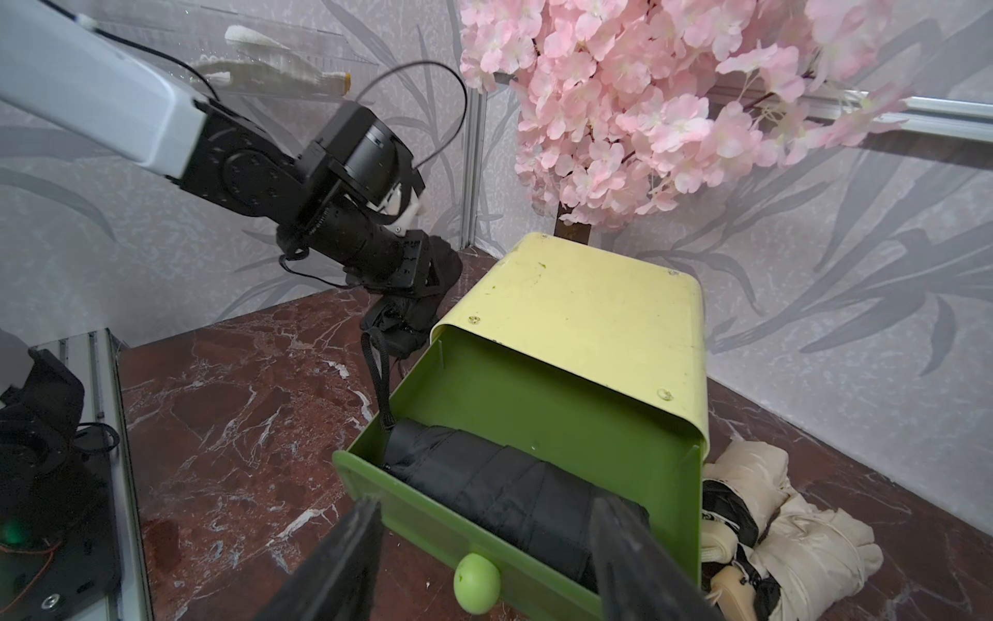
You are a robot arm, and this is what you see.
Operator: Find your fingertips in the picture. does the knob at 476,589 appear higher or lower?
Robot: lower
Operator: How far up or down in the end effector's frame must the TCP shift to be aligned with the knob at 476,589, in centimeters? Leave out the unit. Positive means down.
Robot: +9.6
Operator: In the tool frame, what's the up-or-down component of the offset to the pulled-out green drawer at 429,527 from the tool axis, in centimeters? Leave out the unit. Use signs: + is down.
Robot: +8.7
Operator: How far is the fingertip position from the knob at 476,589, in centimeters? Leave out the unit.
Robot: 10.1
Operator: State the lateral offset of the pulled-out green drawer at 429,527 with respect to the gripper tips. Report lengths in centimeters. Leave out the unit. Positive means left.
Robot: +3.0
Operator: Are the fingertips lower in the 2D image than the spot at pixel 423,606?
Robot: no
